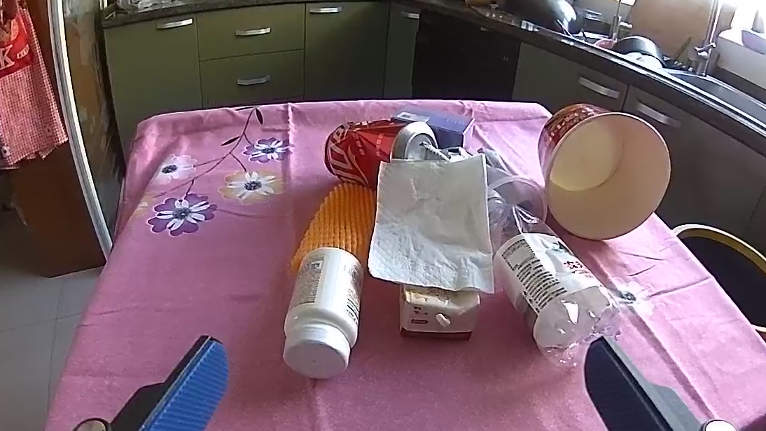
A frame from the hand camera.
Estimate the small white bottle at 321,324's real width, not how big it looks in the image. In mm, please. 44
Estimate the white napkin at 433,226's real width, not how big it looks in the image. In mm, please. 89
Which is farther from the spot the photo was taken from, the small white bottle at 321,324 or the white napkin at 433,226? white napkin
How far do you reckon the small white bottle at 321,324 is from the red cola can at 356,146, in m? 0.211
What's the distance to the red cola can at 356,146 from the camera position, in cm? 41.3
